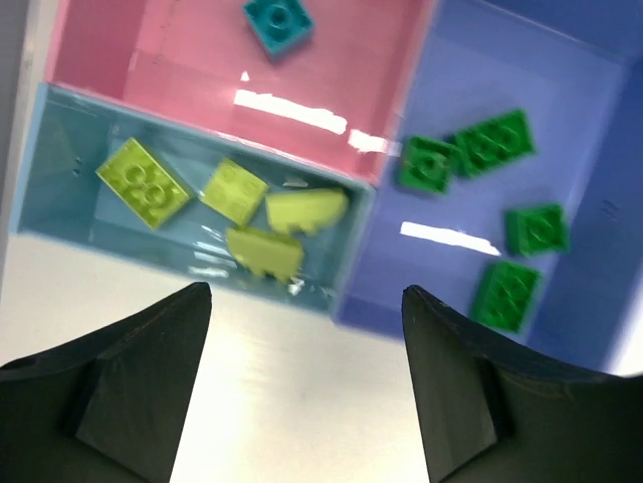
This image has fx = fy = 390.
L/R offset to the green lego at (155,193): left 9.6 centimeters
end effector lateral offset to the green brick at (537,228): right 15.4 centimeters
